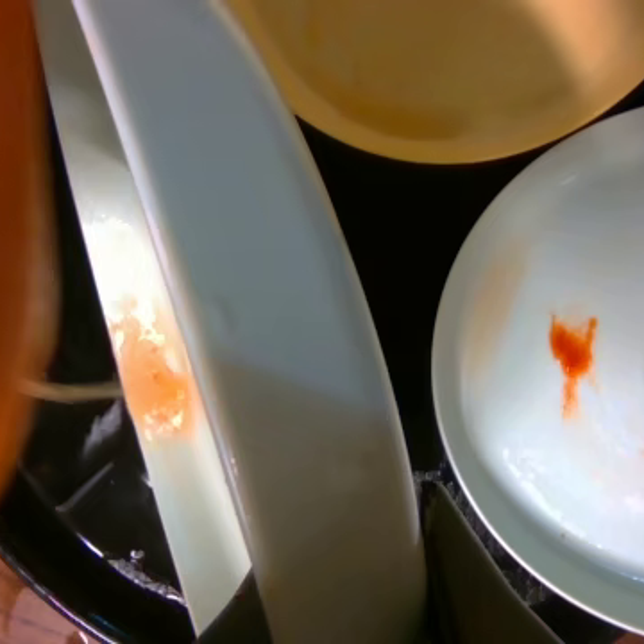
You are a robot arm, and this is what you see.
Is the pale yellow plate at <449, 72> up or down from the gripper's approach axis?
Up.
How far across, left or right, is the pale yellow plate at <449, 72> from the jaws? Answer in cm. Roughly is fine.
4 centimetres right.
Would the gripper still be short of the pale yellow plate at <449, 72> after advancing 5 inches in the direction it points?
Yes.
